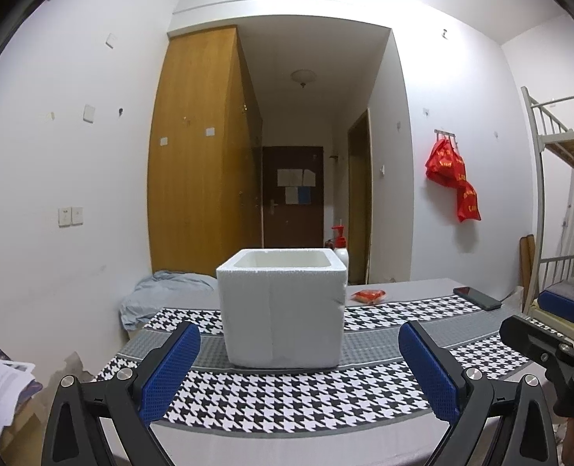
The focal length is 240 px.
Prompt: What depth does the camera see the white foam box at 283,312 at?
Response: 12.5 in

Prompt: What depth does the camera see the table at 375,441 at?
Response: 6.8 in

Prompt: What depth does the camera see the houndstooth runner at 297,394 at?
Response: 10.6 in

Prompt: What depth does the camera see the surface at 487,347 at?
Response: 11.6 in

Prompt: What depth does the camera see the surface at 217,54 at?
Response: 56.1 in

